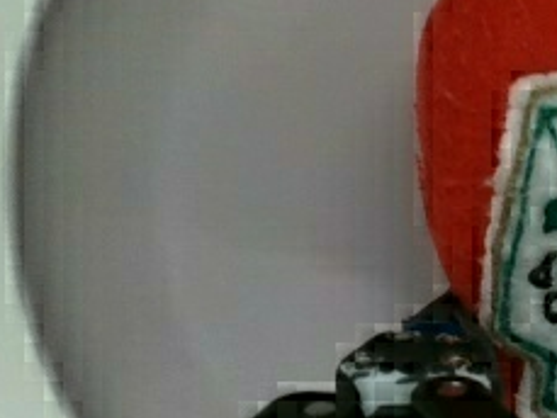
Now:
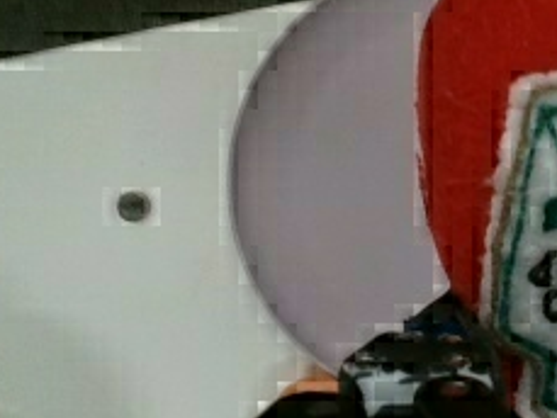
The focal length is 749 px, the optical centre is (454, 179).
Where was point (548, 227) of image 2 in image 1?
moved
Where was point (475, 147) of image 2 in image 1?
moved
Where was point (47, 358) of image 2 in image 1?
out of view
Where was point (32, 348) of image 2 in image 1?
out of view
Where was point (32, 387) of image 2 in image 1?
out of view
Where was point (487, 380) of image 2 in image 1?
on the gripper
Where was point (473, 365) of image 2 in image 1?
on the gripper
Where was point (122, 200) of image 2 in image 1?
out of view
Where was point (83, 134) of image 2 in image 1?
out of view
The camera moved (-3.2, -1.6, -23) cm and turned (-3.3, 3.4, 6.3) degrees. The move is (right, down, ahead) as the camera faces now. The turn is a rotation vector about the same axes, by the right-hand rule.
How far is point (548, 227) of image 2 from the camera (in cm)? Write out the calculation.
Same point in image 1: it moved, so can't triangulate
Depth ≈ 13.7 cm
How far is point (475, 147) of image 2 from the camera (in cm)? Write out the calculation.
Same point in image 1: it moved, so can't triangulate
Depth ≈ 13.9 cm
